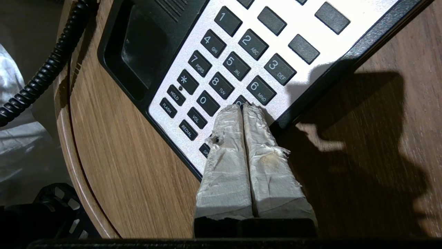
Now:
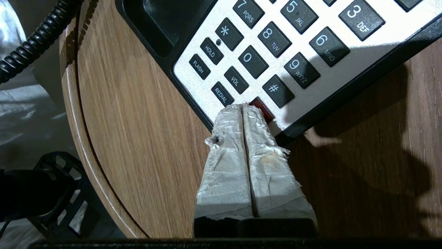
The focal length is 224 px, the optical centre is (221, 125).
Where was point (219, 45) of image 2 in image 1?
[181, 90]
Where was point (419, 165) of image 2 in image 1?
[358, 176]
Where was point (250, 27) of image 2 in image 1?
[203, 77]
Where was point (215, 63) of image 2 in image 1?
[180, 105]
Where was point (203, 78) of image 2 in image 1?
[172, 117]
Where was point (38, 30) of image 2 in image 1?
[34, 80]
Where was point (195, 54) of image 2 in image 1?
[164, 98]
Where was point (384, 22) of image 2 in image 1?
[295, 71]
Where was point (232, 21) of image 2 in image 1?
[189, 72]
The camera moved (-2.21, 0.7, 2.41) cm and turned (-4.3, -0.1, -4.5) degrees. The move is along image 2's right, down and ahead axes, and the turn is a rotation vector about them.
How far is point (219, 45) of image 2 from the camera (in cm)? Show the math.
Match in image 1: (181, 90)
Lens distortion: small
With the camera's turn undone = (181, 90) rotated by (4.3, 0.1, 4.5) degrees = (184, 69)
Parallax in x = 184 - 219 = -35 px
Pixels from centre = 184 - 221 = -37 px
Depth = (focal length · move right - pixels from centre · move ahead) / parallax = (224 · (-2.21) - (-37) · 2.41) / (-35) = (-495.04 - (-89.17)) / (-35) = -405.87 / (-35) = 11.6 cm
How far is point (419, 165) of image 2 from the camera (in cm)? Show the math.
Match in image 1: (358, 176)
Lens distortion: small
With the camera's turn undone = (358, 176) rotated by (4.3, 0.1, 4.5) degrees = (353, 169)
Parallax in x = 353 - 419 = -66 px
Pixels from centre = 353 - 221 = 132 px
Depth = (focal length · move right - pixels from centre · move ahead) / parallax = (224 · (-2.21) - 132 · 2.41) / (-66) = (-495.04 - 318.12) / (-66) = -813.16 / (-66) = 12.3 cm
